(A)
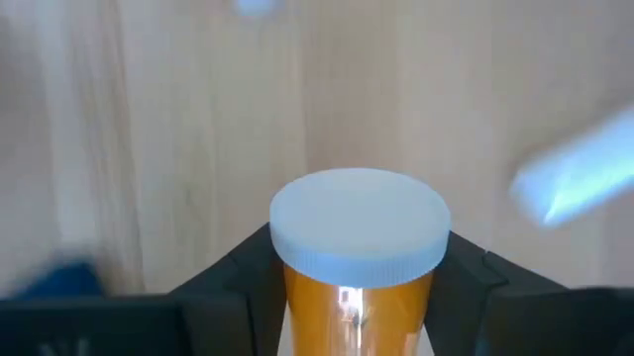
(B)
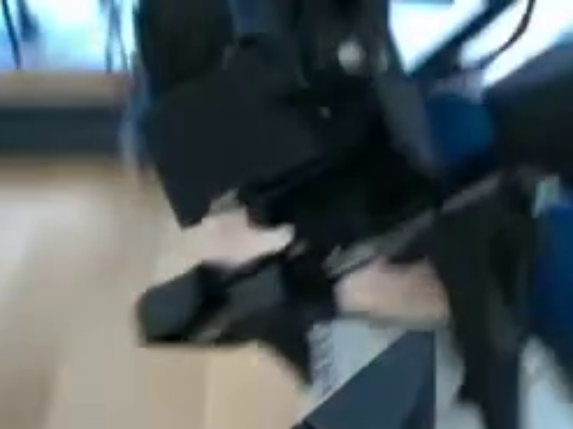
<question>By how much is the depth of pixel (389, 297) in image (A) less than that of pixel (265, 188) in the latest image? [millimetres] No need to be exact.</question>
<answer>168</answer>
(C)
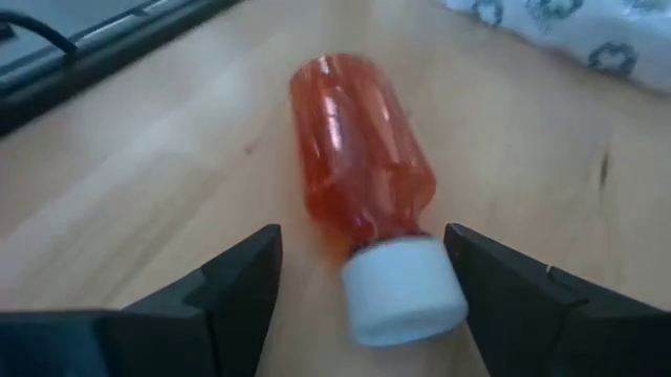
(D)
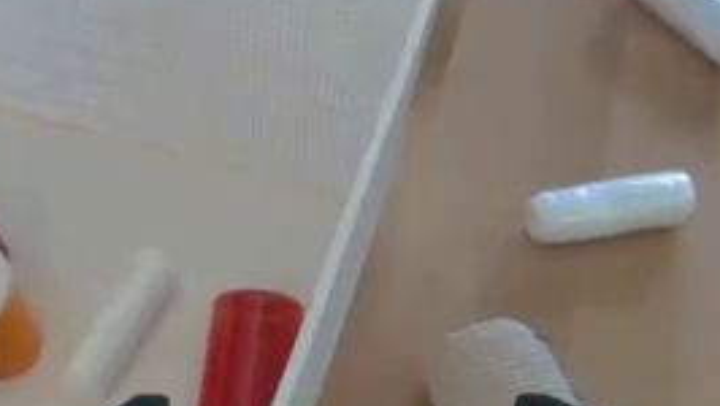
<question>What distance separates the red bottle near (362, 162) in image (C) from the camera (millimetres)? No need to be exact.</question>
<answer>99</answer>
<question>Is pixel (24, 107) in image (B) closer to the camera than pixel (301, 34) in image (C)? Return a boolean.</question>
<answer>False</answer>
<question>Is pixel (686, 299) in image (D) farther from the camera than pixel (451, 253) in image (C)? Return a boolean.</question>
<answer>True</answer>
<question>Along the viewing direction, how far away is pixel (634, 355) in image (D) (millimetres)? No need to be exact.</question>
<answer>437</answer>
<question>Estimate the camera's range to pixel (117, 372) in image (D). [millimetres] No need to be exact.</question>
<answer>409</answer>
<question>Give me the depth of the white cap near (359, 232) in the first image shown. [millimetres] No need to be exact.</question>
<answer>70</answer>
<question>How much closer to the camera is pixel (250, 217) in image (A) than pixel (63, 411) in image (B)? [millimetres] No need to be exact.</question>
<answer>324</answer>
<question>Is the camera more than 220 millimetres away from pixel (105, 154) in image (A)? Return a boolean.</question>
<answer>False</answer>
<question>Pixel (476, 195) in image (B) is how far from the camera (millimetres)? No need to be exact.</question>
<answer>242</answer>
